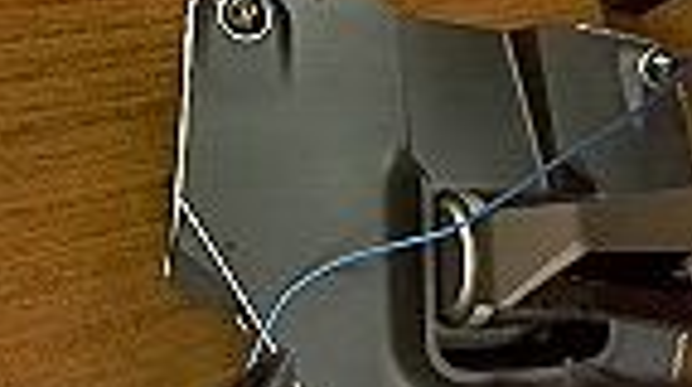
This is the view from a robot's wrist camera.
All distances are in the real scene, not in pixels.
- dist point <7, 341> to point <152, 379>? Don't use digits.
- nine inches
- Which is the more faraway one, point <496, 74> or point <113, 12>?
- point <113, 12>
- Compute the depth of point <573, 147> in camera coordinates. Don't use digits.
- twenty-one inches
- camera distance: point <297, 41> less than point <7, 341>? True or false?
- true
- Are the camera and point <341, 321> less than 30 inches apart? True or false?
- true
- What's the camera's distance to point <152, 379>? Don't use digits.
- twenty-two inches
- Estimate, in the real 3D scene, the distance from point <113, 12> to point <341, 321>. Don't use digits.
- twenty-four inches
